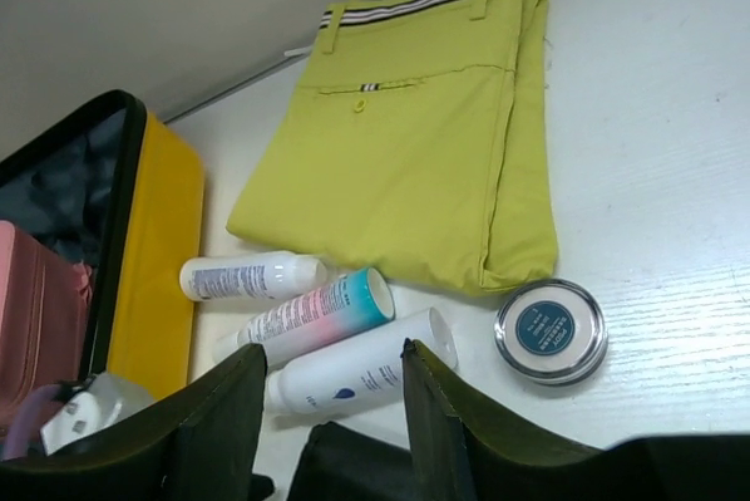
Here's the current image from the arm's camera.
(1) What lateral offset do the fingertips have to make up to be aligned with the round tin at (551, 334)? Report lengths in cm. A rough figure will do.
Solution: 13cm to the right
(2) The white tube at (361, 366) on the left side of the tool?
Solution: Nope
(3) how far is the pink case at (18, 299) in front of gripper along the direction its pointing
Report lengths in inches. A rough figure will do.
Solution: 8in
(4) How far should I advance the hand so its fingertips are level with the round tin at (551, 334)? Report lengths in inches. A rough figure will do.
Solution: 3in
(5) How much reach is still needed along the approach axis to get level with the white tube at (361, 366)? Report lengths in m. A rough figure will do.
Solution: 0.10m
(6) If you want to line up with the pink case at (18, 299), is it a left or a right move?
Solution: Left
